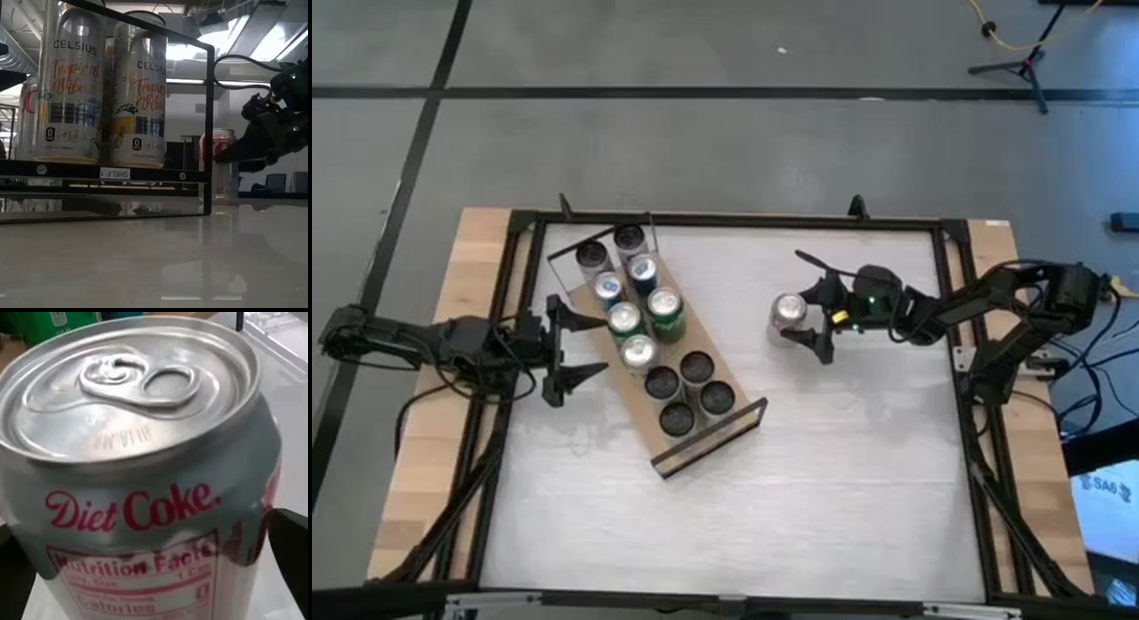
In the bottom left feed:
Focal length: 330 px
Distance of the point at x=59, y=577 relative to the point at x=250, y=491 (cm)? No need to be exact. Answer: 5
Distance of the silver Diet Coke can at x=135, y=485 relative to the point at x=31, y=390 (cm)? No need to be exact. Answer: 4
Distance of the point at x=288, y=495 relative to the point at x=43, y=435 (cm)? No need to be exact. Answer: 17
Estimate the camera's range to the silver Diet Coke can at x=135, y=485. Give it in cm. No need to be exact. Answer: 6
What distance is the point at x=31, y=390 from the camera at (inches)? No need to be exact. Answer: 3
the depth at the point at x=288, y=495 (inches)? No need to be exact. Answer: 8
